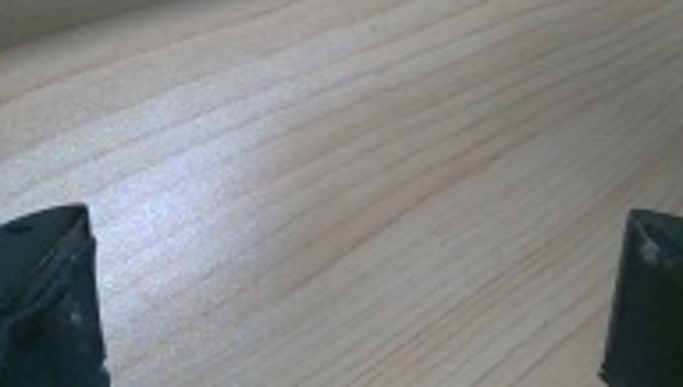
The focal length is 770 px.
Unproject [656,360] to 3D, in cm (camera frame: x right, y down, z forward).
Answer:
(4.1, 2.2, 10.0)

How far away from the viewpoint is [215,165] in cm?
17.3

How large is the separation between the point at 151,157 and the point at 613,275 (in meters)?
0.129

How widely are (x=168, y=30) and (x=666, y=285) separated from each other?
0.430 ft

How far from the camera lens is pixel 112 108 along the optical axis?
16.8 cm

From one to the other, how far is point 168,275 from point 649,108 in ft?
0.592

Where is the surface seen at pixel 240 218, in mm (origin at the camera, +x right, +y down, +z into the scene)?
(-22, 6, 169)

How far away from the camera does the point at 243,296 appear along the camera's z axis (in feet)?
0.522

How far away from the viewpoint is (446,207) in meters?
0.199

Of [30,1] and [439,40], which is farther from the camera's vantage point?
[439,40]

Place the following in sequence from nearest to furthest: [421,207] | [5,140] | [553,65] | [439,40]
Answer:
[5,140]
[421,207]
[439,40]
[553,65]

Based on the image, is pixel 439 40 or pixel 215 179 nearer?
pixel 215 179

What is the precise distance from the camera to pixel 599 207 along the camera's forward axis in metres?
0.227

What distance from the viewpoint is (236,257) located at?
0.163m

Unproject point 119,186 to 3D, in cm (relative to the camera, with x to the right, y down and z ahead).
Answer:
(-4.6, -0.1, 15.9)

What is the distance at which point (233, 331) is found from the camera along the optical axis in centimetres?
15.4

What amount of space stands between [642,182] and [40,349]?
205mm

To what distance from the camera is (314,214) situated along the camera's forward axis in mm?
178

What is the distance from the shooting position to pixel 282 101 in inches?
7.54

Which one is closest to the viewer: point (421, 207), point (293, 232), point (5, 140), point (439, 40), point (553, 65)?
point (5, 140)

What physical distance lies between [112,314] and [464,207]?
96 mm

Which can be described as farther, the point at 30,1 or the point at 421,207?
the point at 421,207

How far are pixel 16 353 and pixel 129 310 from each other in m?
0.073
